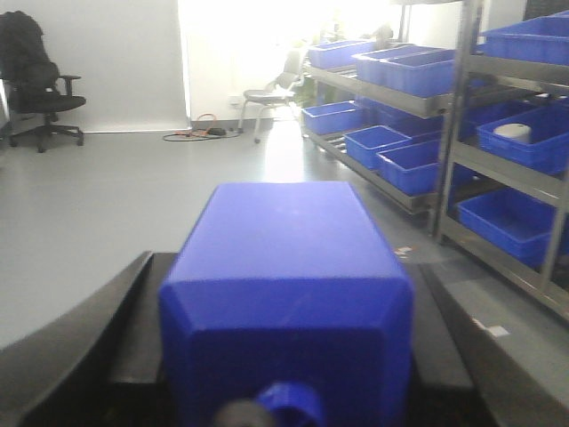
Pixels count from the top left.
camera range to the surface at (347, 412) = 0.07 m
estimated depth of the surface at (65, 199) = 2.79 m
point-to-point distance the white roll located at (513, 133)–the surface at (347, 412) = 2.08 m
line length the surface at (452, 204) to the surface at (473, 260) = 0.30 m
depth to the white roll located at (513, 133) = 1.87 m
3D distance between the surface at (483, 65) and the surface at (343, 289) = 2.14 m
